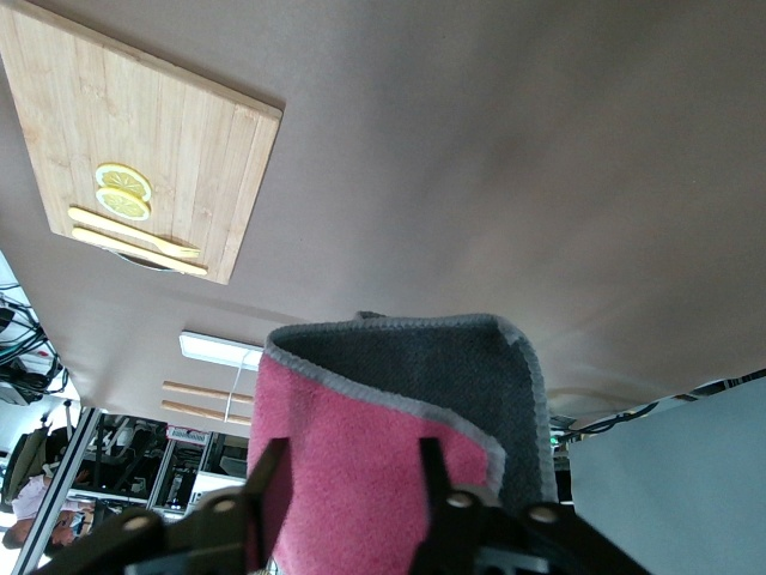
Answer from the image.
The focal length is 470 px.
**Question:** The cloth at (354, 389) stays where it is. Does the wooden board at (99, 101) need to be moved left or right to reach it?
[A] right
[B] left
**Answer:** A

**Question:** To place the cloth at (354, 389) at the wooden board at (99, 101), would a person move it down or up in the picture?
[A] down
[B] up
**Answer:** B

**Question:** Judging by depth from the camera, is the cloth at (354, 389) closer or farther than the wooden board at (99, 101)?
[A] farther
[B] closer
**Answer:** B

